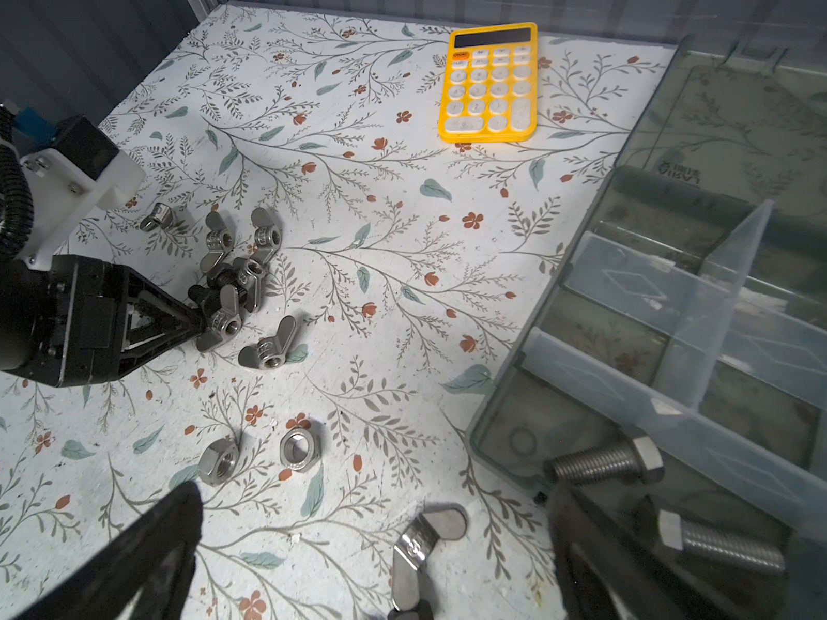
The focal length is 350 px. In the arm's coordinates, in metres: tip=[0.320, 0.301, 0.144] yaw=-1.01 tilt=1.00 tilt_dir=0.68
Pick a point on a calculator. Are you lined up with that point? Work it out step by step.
Calculator: pixel (491, 67)
Where the gripper would land if lowered straight down: (413, 507)
Error right in the picture ≈ 0.103 m
Error up in the picture ≈ 0.348 m
Picture right, in the arm's axes = (cos(yaw), sin(yaw)) = (cos(-1.01), sin(-1.01)) = (0.532, -0.847)
Picture up, in the arm's axes = (-sin(yaw), cos(yaw)) = (0.847, 0.532)
Move = error right × picture right + error up × picture up = 0.103 × (0.532, -0.847) + 0.348 × (0.847, 0.532) = (0.350, 0.098) m
Goal = tip + move = (0.320, 0.301) + (0.350, 0.098) = (0.670, 0.399) m
Distance to move = √(0.350² + 0.098²) = 0.363 m
Lined up (within 0.02 m)? 0.363 ≥ 0.02, so no
